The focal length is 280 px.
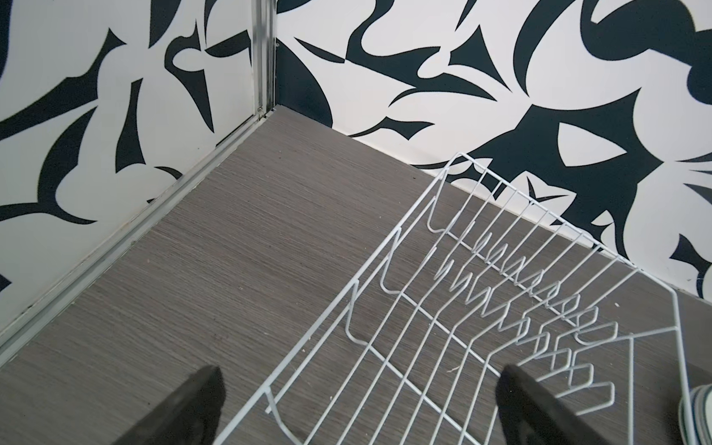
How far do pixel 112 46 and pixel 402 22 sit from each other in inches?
15.78

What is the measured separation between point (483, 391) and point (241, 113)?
2.005 ft

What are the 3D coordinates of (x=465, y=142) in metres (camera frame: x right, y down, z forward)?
(0.216, -0.148, 0.565)

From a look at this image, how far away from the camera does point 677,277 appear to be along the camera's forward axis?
23.66 inches

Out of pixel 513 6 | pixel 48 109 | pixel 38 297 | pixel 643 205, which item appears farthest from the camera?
pixel 643 205

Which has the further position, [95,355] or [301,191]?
[301,191]

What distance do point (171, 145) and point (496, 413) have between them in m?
0.574

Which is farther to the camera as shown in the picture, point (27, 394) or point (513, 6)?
point (513, 6)

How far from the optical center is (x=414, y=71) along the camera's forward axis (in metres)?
0.512

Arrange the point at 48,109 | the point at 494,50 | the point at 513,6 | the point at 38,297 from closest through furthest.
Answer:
the point at 48,109 < the point at 38,297 < the point at 513,6 < the point at 494,50

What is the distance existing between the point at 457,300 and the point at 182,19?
53.4cm

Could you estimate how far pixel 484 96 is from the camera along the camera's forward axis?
50.4cm

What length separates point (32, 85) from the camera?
0.870 ft

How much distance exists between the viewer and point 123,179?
15.49 inches

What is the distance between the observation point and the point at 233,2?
0.455 meters

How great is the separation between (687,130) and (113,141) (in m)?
0.827

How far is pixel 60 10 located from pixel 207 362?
0.348m

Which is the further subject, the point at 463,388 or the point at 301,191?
the point at 301,191

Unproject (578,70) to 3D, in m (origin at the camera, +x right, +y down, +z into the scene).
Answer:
(0.341, -0.218, 0.439)

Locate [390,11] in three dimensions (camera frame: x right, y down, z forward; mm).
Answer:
(55, -323, 466)

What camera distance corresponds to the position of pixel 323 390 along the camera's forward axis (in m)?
0.310

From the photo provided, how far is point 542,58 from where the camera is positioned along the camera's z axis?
1.456 feet

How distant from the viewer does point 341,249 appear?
42.7 centimetres
